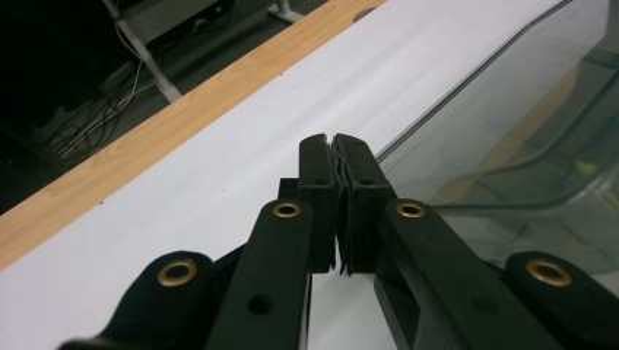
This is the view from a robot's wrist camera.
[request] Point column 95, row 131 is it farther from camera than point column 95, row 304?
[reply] yes
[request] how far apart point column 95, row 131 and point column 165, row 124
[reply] ~145.5 centimetres
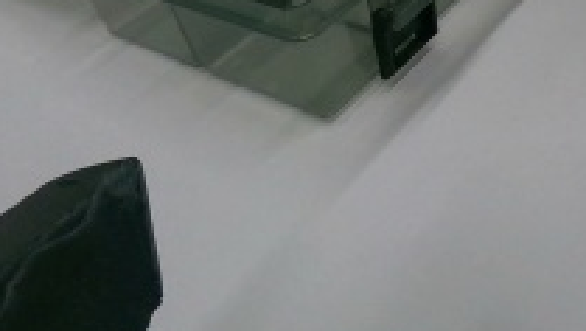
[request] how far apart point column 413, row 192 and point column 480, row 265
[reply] ~3.1 centimetres
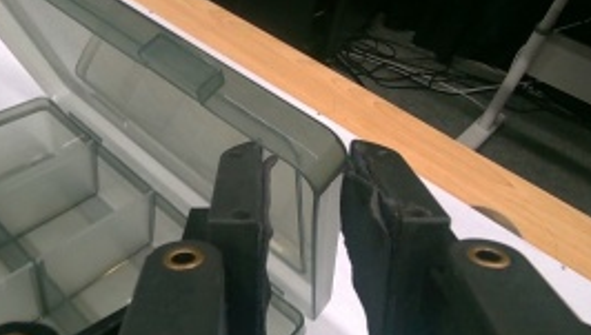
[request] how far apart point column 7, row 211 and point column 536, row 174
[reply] ~162.8 centimetres
